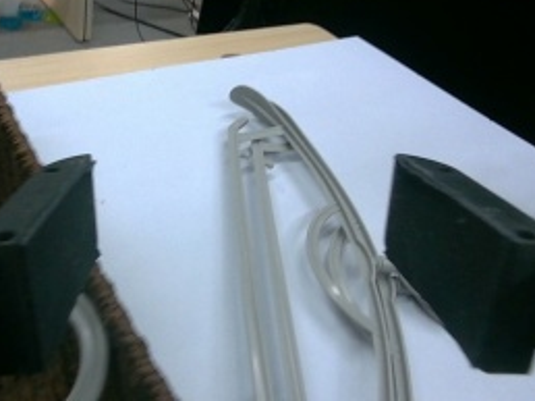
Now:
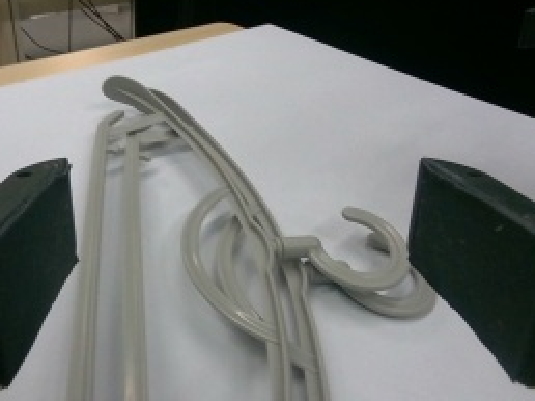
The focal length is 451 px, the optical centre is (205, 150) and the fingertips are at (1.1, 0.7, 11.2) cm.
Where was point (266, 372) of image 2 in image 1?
[373, 354]
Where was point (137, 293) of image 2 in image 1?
[277, 279]
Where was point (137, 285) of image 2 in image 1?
[277, 273]
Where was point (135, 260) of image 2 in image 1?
[273, 253]
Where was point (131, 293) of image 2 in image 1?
[273, 279]
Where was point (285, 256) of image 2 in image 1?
[381, 270]
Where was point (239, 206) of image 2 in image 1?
[345, 220]
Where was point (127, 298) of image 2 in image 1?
[273, 284]
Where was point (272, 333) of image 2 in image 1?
[376, 327]
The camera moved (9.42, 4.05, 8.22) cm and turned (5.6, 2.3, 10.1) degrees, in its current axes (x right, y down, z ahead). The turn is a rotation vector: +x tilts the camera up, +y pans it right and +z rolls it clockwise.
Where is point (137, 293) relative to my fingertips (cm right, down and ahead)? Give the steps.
Same point in image 1: (277, 279)
Lens distortion: small
With the camera's turn undone = (277, 279) rotated by (-5.6, -2.3, -10.1) degrees = (287, 313)
Shift in x = 287 - 137 = 150 px
Pixels from centre = 287 - 205 = 82 px
Depth = (focal length · move right - pixels from centre · move ahead) / shift = (451 · 9.42 - 82 · 8.22) / 150 = (4248.42 - 674.04) / 150 = 3574.38 / 150 = 23.8 cm
Right of the camera = (x - centre x) · depth / focal length = (137 - 205) · 23.8 / 451 = -3.6 cm
Down from the camera = (y - centre y) · depth / focal length = (293 - 150) · 23.8 / 451 = 7.5 cm
From the fingertips = (right, down, depth) - fingertips = (-3.6, 7.5, 23.8) - (1.1, 0.7, 11.2) = (-4.7, 6.8, 12.6) cm
Would the fingertips close on that exact spot? no
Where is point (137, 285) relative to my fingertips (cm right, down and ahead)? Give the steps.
Same point in image 1: (277, 273)
Lens distortion: small
With the camera's turn undone = (277, 273) rotated by (-5.6, -2.3, -10.1) degrees = (285, 307)
Shift in x = 285 - 137 = 148 px
Pixels from centre = 285 - 205 = 80 px
Depth = (focal length · move right - pixels from centre · move ahead) / shift = (451 · 9.42 - 80 · 8.22) / 148 = (4248.42 - 657.6) / 148 = 3590.82 / 148 = 24.3 cm
Right of the camera = (x - centre x) · depth / focal length = (137 - 205) · 24.3 / 451 = -3.7 cm
Down from the camera = (y - centre y) · depth / focal length = (285 - 150) · 24.3 / 451 = 7.3 cm
From the fingertips = (right, down, depth) - fingertips = (-3.7, 7.3, 24.3) - (1.1, 0.7, 11.2) = (-4.8, 6.6, 13.1) cm
Would the fingertips close on that exact spot? no
